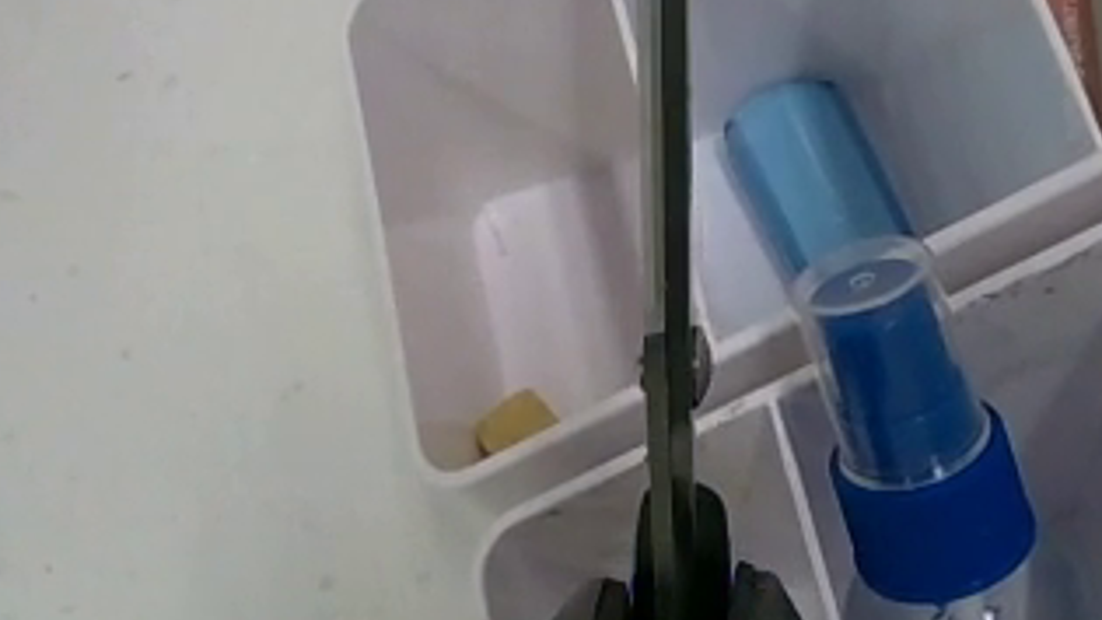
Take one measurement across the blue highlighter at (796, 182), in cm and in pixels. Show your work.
Real span ≈ 2.8 cm
Endpoints: (745, 209), (869, 144)
Span in pixels = √((869 − 745)² + (209 − 144)²) = 140 px
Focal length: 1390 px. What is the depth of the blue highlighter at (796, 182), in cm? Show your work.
Distance = focal length × real span ÷ span in pixels = 1390 × 2.8 ÷ 140 = 27.8 cm
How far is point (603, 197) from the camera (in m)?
0.291
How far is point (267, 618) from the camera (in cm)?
27.1
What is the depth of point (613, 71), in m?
0.266
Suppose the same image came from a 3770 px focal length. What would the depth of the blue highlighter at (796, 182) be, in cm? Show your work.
Distance = focal length × real span ÷ span in pixels = 3770 × 2.8 ÷ 140 = 75.4 cm
